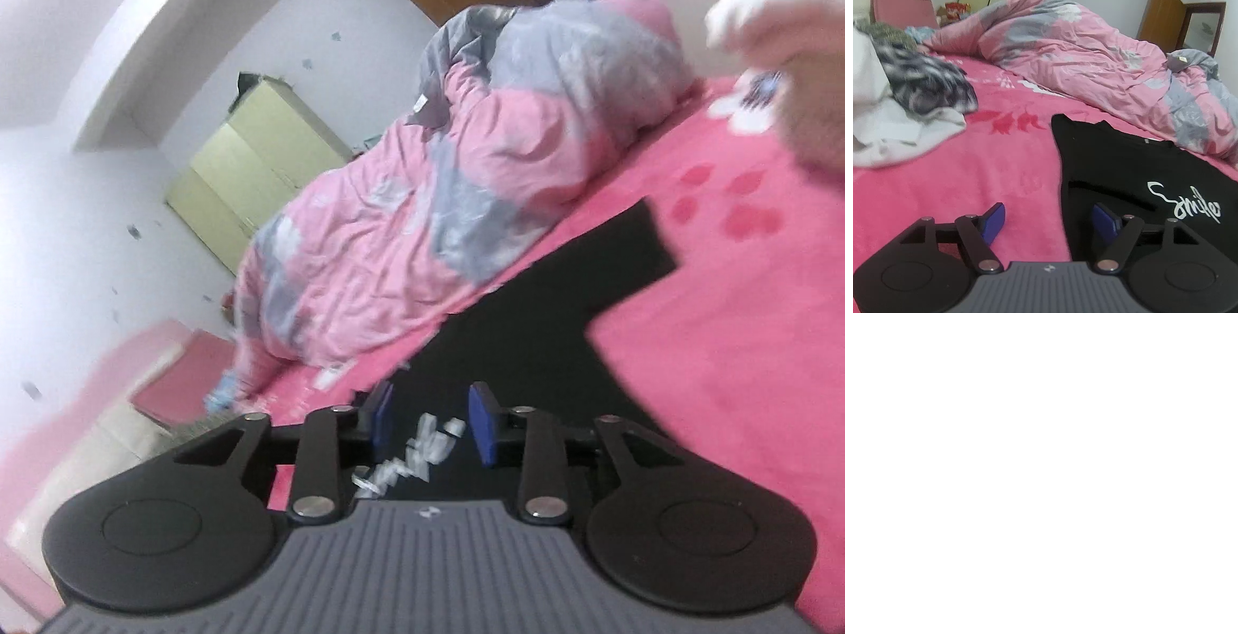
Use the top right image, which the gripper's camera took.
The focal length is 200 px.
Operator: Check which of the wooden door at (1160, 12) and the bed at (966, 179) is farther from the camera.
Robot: That would be the wooden door.
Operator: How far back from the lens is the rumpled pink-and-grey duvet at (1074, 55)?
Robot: About 24.7 inches.
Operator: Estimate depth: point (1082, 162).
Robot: The depth is 10.0 inches.
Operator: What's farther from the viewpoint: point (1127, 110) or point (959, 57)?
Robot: My answer is point (959, 57).
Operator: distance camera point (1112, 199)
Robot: It's about 8.3 inches away.
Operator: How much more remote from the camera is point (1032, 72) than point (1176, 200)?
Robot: It's 14.4 inches farther away.
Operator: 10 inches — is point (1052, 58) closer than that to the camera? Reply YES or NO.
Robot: NO
